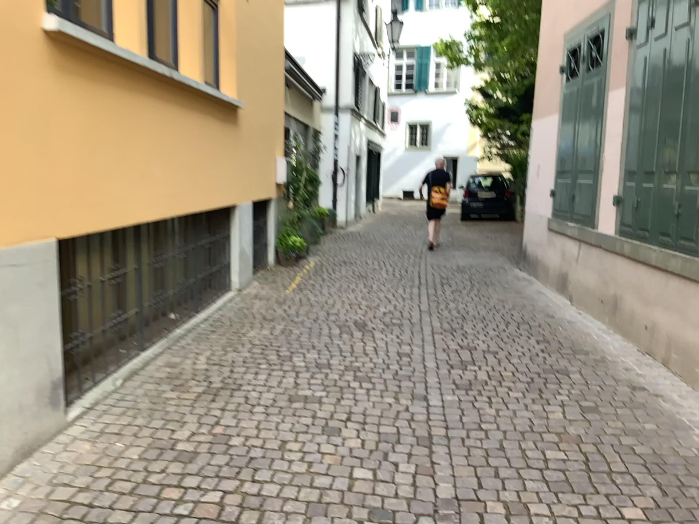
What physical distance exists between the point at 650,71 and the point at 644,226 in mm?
1220

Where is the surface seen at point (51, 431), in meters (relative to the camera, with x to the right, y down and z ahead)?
(-1.48, 0.86, 2.95)

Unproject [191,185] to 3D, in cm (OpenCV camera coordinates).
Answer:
(-129, -65, 490)

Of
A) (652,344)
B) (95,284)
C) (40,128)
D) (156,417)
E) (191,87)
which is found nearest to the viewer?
(40,128)

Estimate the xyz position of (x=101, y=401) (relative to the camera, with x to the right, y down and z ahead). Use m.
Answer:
(-1.44, 0.83, 3.46)

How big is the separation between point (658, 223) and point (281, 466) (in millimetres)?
3398

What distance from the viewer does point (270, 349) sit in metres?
4.53

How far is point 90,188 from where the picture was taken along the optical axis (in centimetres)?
326

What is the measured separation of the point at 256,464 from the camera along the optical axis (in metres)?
2.81

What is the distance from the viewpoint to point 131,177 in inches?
149

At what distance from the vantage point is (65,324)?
324cm

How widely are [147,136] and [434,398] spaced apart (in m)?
2.62

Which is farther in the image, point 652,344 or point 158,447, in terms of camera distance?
point 652,344

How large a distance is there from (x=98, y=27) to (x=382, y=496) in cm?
297

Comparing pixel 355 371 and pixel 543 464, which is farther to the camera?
pixel 355 371

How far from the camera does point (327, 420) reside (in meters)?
3.34

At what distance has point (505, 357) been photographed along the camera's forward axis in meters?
4.55

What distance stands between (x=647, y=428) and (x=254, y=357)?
2.61m

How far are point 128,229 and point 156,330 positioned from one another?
2.84 feet

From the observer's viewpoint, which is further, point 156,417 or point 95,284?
point 95,284

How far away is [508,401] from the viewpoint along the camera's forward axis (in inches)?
145

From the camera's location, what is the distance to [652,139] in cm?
453

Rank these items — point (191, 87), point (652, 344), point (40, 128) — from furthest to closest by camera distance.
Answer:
point (191, 87), point (652, 344), point (40, 128)
